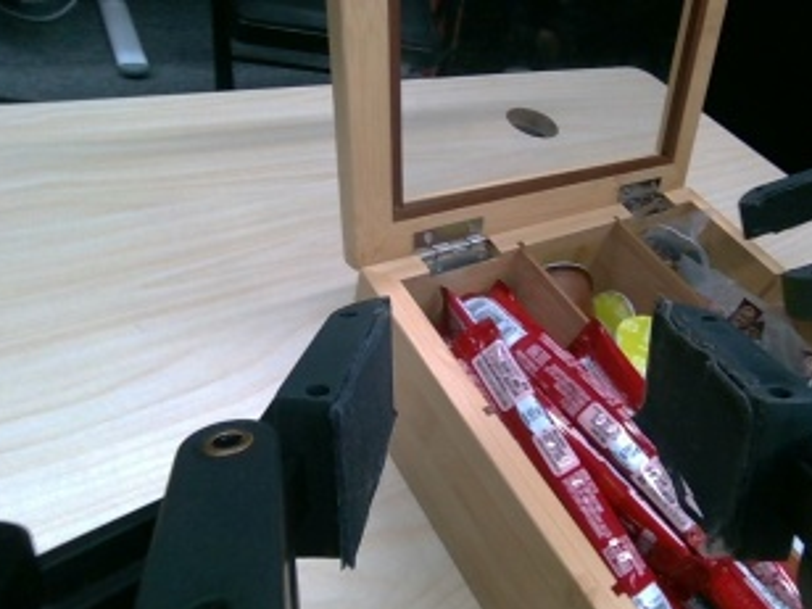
Edge to edge, how wide is the hinge at (452, 246)?
0.021 meters
